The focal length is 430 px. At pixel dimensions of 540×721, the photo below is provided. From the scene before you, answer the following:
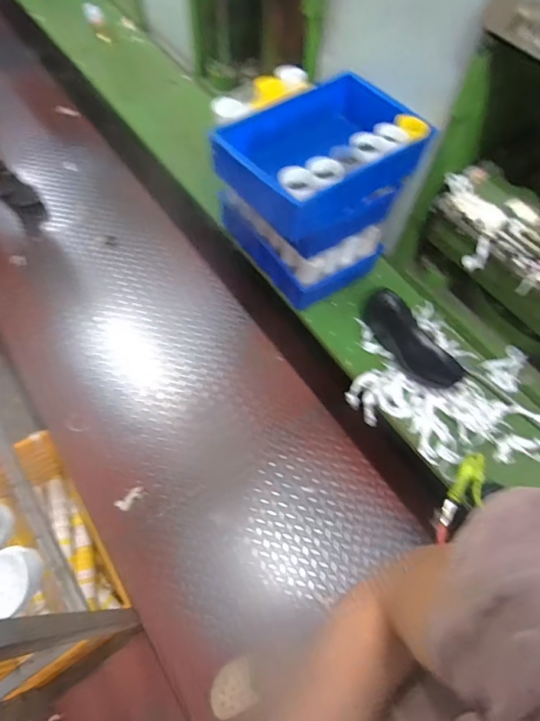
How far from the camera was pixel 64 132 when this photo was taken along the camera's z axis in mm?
2117

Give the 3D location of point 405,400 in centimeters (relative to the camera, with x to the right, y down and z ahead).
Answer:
(32.0, 9.5, 102.0)

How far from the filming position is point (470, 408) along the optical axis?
101.2 centimetres

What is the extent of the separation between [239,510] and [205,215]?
3.496 ft

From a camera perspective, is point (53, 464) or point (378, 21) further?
point (53, 464)

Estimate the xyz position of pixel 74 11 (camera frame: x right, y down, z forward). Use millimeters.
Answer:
(-754, -1344, 1670)

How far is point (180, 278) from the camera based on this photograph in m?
1.66

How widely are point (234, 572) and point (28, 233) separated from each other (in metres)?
1.43

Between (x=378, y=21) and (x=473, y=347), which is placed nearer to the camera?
(x=378, y=21)

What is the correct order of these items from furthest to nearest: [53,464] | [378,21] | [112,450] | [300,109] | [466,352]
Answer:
[53,464] → [112,450] → [466,352] → [300,109] → [378,21]

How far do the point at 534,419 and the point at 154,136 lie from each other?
159.3 cm

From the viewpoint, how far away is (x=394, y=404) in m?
1.02

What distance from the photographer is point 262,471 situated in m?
1.34

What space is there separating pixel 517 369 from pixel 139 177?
153.5 cm

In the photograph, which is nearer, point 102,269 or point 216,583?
point 216,583

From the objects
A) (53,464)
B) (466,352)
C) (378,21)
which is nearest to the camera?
(378,21)

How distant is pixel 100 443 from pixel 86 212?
95.7 centimetres

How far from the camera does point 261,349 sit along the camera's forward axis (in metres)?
1.52

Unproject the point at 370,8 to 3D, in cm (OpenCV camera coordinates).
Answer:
(20.2, -70.5, 86.9)

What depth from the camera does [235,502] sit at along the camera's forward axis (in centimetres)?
127.4

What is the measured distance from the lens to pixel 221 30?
53.85 inches

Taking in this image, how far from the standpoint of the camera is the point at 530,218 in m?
0.86

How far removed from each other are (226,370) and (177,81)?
1057 mm
